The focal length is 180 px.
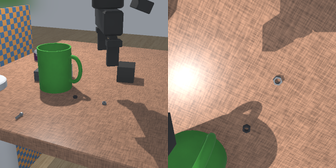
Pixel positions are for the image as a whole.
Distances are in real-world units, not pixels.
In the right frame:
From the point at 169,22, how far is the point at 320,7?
160 millimetres

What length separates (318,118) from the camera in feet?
0.750

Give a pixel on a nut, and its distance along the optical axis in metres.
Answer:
(278, 83), 0.212 metres

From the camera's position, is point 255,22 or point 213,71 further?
point 213,71

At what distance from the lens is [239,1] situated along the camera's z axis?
188 mm

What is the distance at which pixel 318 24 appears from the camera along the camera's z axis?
191 millimetres

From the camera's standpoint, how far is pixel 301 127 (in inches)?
9.22

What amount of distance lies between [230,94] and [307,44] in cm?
10.8

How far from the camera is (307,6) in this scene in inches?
7.31

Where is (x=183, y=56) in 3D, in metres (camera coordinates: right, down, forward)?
(-0.077, -0.031, 0.211)

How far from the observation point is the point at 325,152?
245mm

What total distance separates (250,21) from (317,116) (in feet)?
0.463

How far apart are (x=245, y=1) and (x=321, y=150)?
21.1cm

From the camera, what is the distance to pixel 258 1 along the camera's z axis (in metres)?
0.187

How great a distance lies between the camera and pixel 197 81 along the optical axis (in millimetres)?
221

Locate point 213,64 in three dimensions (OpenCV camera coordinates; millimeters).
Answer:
(-44, -23, 212)
